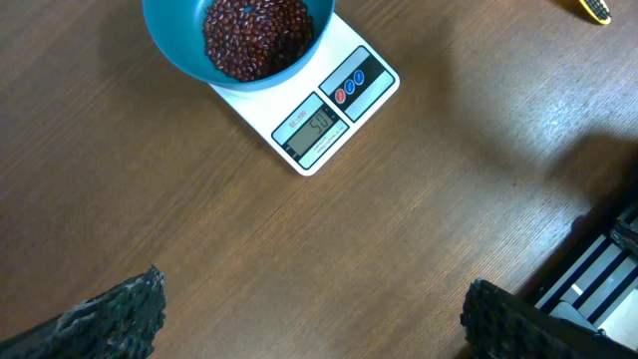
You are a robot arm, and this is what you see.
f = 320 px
depth of the spot at [434, 234]
Measure in metres. Round it. Return JSON.
Answer:
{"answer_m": 0.36}
Guess how far the spot at [90, 99] is from the lens. Measure in metres. Round it. Return JSON.
Answer:
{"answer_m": 0.38}
What's the range from the camera to the spot at [327, 126]? Measure in metres. Round it. Return JSON.
Answer:
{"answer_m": 0.35}
Quick one: depth of the spot at [157, 264]? Measure in metres. Round it. Return JSON.
Answer:
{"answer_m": 0.36}
Guess how far the spot at [320, 208] is from the lens. Measure in metres. Round it. Return JSON.
Answer:
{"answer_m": 0.36}
How far away from the viewer does the spot at [307, 289] sit? Measure in metres. Round it. Return JSON.
Answer:
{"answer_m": 0.35}
The spot at [434, 234] from the spot at [307, 289], distance? Measure in metres. Round it. Return JSON.
Answer:
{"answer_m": 0.15}
